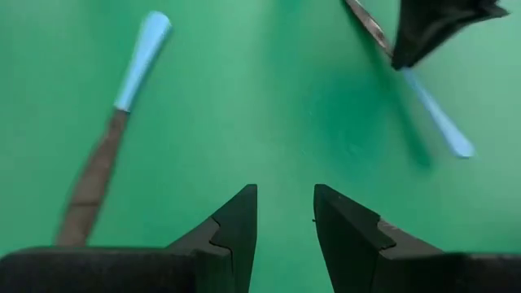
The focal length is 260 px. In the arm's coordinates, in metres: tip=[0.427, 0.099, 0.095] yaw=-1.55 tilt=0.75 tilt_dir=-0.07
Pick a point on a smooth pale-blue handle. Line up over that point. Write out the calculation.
Smooth pale-blue handle: at (460, 145)
Spot straight below the gripper: (264, 221)
Gap right in the image: about 0.187 m
Gap up in the image: about 0.072 m
Image right, in the arm's axes = (cos(yaw), sin(yaw)) = (cos(-1.55), sin(-1.55)) = (0.021, -1.000)
Image up, in the arm's axes = (-sin(yaw), cos(yaw)) = (1.000, 0.021)
Move = gap right * image right + gap up * image up = 0.187 * (0.021, -1.000) + 0.072 * (1.000, 0.021) = (0.076, -0.185) m
New position = tip + move = (0.427, 0.099) + (0.076, -0.185) = (0.503, -0.086) m
Distance to move = sqrt(0.076^2 + (-0.185)^2) = 0.200 m
Already lined up (within 0.02 m)? 0.200 >= 0.02, so no
